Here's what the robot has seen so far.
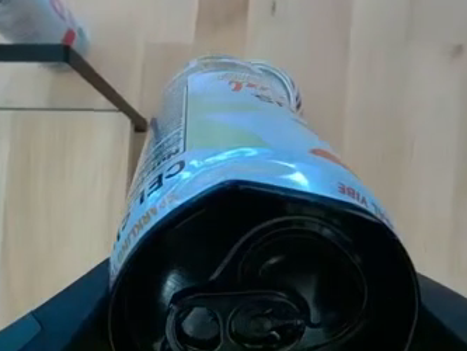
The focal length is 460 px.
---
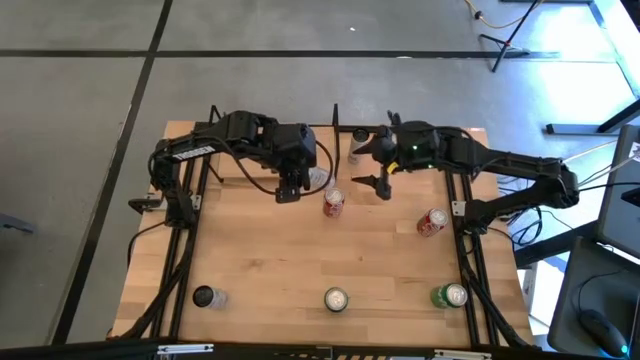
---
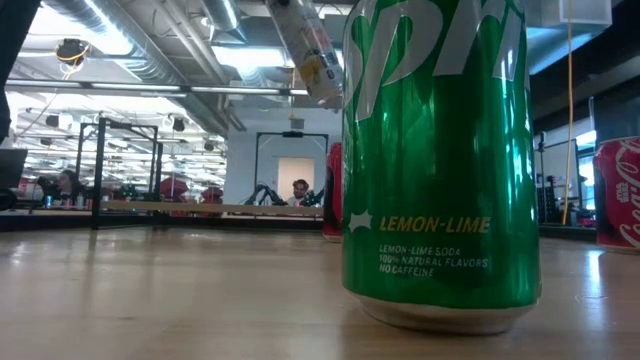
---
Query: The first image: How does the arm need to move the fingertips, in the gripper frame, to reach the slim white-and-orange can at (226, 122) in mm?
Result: 2 left, 36 up, 3 forward
